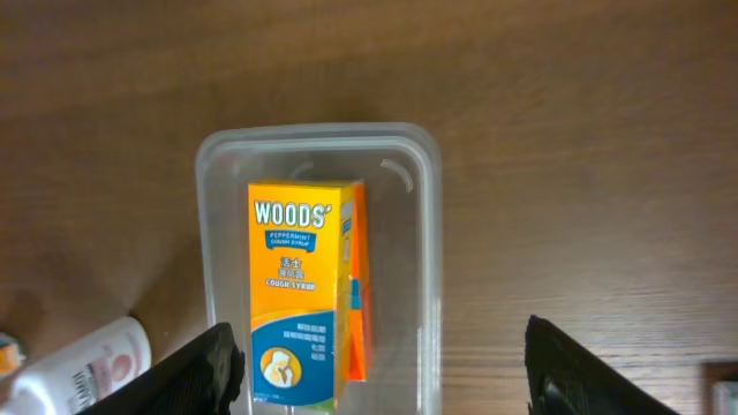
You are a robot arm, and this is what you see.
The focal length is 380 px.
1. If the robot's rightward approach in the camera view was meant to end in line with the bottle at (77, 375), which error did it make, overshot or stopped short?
overshot
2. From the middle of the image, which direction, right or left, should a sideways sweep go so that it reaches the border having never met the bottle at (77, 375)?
right
